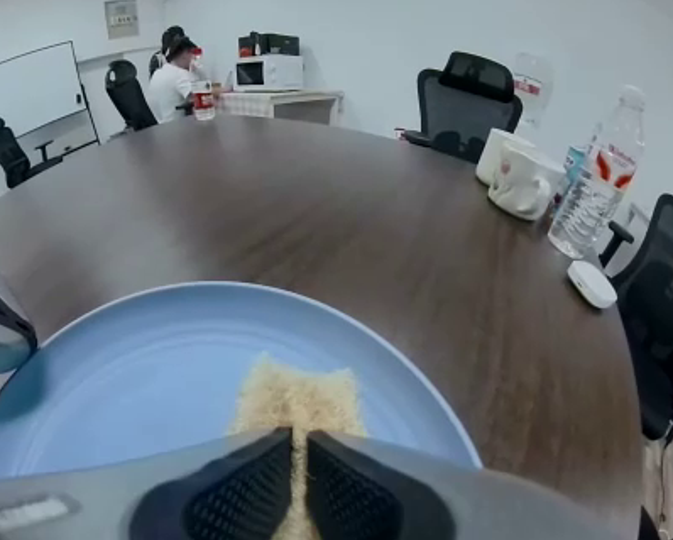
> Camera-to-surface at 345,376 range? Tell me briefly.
Approximately 12.2 cm.
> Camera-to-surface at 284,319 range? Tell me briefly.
Approximately 14.0 cm.
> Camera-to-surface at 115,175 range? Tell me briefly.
Approximately 36.7 cm.
